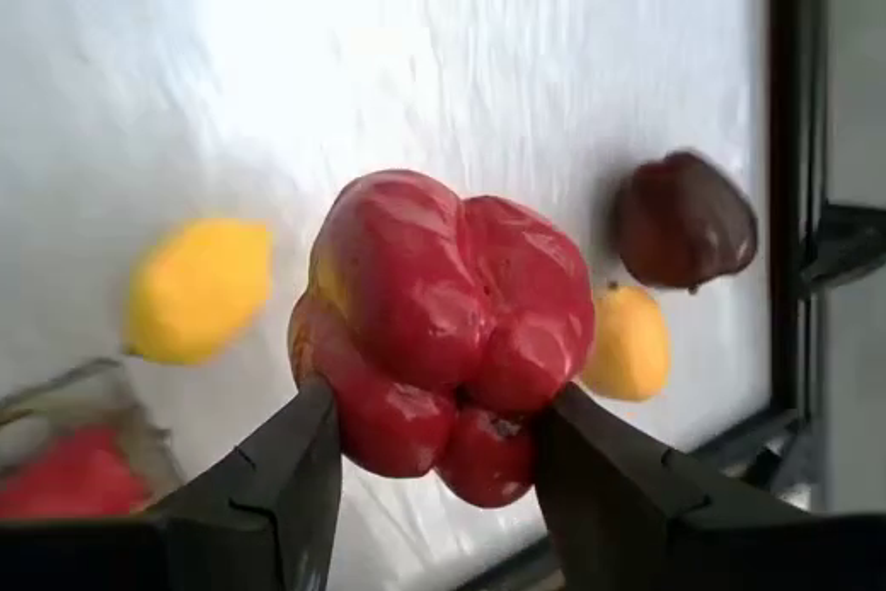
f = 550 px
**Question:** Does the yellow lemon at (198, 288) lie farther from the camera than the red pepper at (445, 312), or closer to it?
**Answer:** farther

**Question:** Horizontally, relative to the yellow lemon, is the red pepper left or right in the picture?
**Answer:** right

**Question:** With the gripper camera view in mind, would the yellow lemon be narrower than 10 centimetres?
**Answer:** yes

